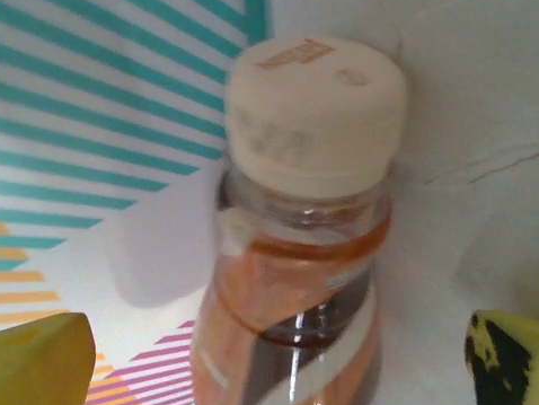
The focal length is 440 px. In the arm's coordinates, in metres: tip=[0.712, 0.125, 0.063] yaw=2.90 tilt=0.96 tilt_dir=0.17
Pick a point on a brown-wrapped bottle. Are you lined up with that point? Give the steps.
Brown-wrapped bottle: pixel (294, 266)
Where the gripper would land if lowered vertically: (301, 316)
Offset right in the picture ≈ -0.005 m
Offset up in the picture ≈ 0.012 m
Picture right, in the arm's axes = (cos(yaw), sin(yaw)) = (cos(2.90), sin(2.90)) = (-0.971, 0.239)
Picture up, in the arm's axes = (-sin(yaw), cos(yaw)) = (-0.239, -0.971)
Move = offset right · picture right + offset up · picture up = -0.005 · (-0.971, 0.239) + 0.012 · (-0.239, -0.971) = (0.002, -0.013) m
Target = tip + move = (0.712, 0.125) + (0.002, -0.013) = (0.714, 0.112) m
Distance to move = √(0.002² + (-0.013)²) = 0.013 m
Lined up (within 0.02 m)? 0.013 < 0.02, so yes
